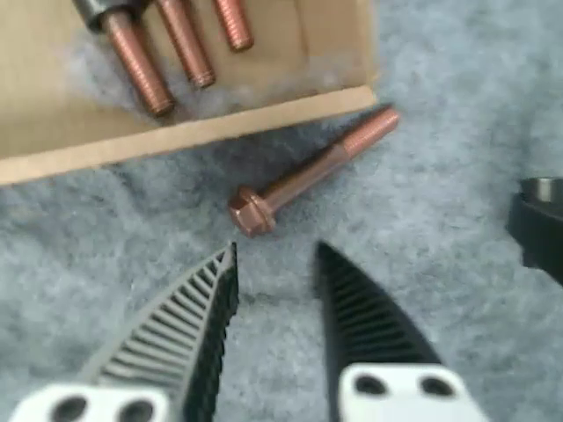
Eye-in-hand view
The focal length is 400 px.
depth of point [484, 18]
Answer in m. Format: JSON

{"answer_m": 0.148}

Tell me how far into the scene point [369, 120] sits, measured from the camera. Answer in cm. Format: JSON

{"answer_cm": 14.3}

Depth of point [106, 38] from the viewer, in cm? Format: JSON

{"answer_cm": 13.2}

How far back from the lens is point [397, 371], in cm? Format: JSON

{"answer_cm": 7.4}

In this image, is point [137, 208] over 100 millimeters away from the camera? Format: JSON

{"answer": true}

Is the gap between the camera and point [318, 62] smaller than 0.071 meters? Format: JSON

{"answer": false}

